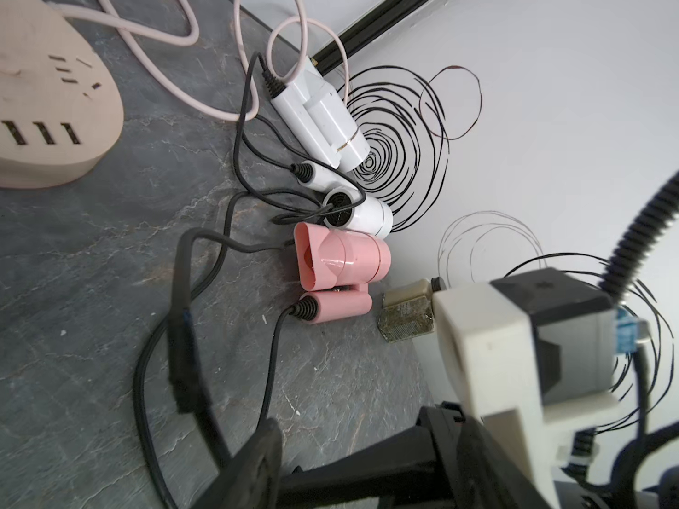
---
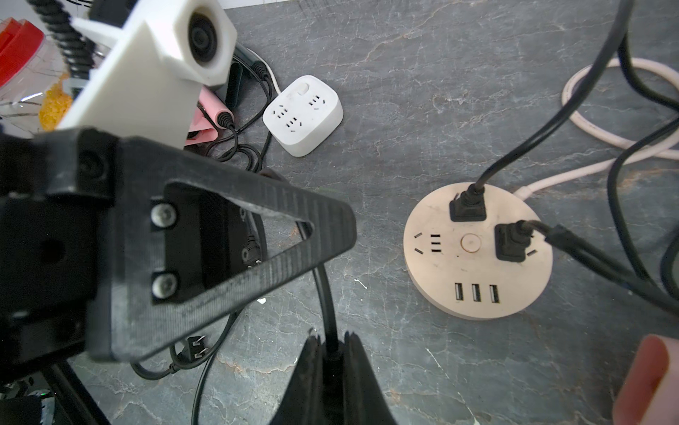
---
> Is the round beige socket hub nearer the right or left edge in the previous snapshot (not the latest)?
Left
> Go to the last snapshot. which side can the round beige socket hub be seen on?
Right
